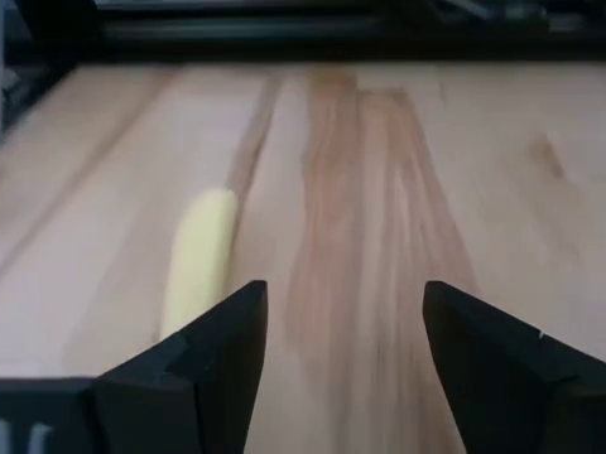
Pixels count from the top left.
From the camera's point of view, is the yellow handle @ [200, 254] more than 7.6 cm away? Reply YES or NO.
YES
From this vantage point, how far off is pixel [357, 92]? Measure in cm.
Depth: 23.1 cm.
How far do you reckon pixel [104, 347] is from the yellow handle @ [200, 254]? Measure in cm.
Roughly 4.2 cm.
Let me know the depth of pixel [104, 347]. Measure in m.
Maybe 0.128 m.
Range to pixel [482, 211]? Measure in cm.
Roughly 15.8 cm.
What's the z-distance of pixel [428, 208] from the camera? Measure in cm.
Looks like 16.1 cm.
